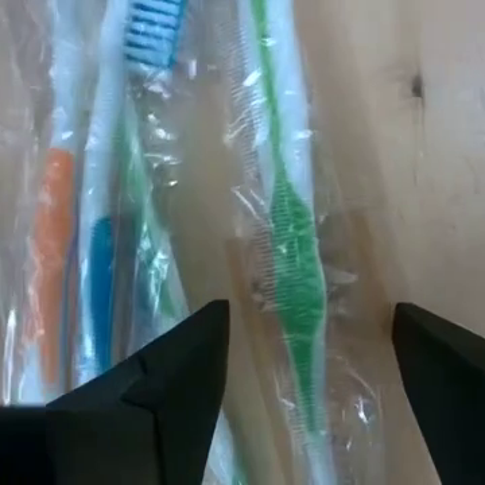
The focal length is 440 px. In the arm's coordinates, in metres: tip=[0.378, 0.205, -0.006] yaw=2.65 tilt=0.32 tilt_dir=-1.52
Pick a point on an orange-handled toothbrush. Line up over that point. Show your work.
Orange-handled toothbrush: pixel (50, 256)
Going straight down, the gripper lands at: (315, 317)
Offset right in the picture ≈ -0.069 m
Offset up in the picture ≈ 0.014 m
Picture right, in the arm's axes = (cos(yaw), sin(yaw)) = (cos(2.65), sin(2.65)) = (-0.882, 0.472)
Picture up, in the arm's axes = (-sin(yaw), cos(yaw)) = (-0.472, -0.882)
Move = offset right · picture right + offset up · picture up = -0.069 · (-0.882, 0.472) + 0.014 · (-0.472, -0.882) = (0.054, -0.045) m
New position = tip + move = (0.378, 0.205) + (0.054, -0.045) = (0.432, 0.160) m
Distance to move = √(0.054² + (-0.045)²) = 0.070 m
Lined up before the move (within 0.02 m)? 0.070 ≥ 0.02, so no
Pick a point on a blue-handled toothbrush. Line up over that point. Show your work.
Blue-handled toothbrush: pixel (104, 291)
Going straight down, the gripper lands at: (315, 317)
Offset right in the picture ≈ -0.054 m
Offset up in the picture ≈ 0.005 m
Picture right, in the arm's axes = (cos(yaw), sin(yaw)) = (cos(2.65), sin(2.65)) = (-0.882, 0.472)
Picture up, in the arm's axes = (-sin(yaw), cos(yaw)) = (-0.472, -0.882)
Move = offset right · picture right + offset up · picture up = -0.054 · (-0.882, 0.472) + 0.005 · (-0.472, -0.882) = (0.045, -0.030) m
New position = tip + move = (0.378, 0.205) + (0.045, -0.030) = (0.423, 0.175) m
Distance to move = √(0.045² + (-0.030)²) = 0.054 m
Lined up before the move (within 0.02 m)? 0.054 ≥ 0.02, so no
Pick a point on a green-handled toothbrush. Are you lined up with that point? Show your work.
Green-handled toothbrush: pixel (293, 256)
Going straight down, the gripper lands at: (315, 317)
Offset right in the picture ≈ -0.006 m
Offset up in the picture ≈ 0.015 m
Picture right, in the arm's axes = (cos(yaw), sin(yaw)) = (cos(2.65), sin(2.65)) = (-0.882, 0.472)
Picture up, in the arm's axes = (-sin(yaw), cos(yaw)) = (-0.472, -0.882)
Move = offset right · picture right + offset up · picture up = -0.006 · (-0.882, 0.472) + 0.015 · (-0.472, -0.882) = (-0.002, -0.016) m
New position = tip + move = (0.378, 0.205) + (-0.002, -0.016) = (0.376, 0.189) m
Distance to move = √((-0.002)² + (-0.016)²) = 0.016 m
Lined up (within 0.02 m)? 0.016 < 0.02, so yes
